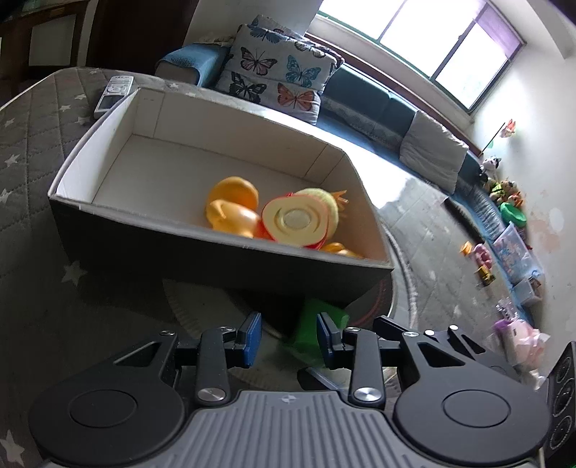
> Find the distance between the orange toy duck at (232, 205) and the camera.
0.205 meters
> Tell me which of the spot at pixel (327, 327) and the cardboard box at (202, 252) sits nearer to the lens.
the spot at pixel (327, 327)
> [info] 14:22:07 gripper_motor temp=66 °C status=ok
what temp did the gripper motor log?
the gripper motor logged 66 °c.
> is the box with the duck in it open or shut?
the box is open at the top.
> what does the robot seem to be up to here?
it seems to be picking up or moving small toys around a box on a table.
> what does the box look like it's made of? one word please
cardboard
